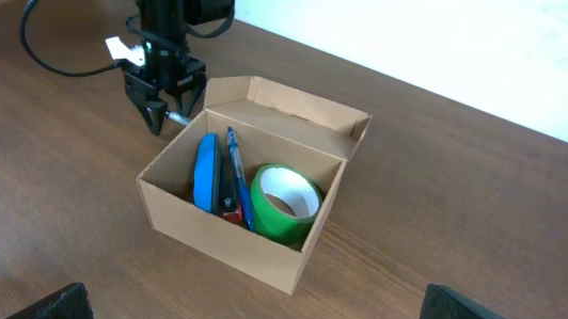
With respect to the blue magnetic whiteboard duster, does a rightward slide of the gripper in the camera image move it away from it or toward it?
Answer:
away from it
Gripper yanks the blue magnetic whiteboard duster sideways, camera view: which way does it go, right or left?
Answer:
right
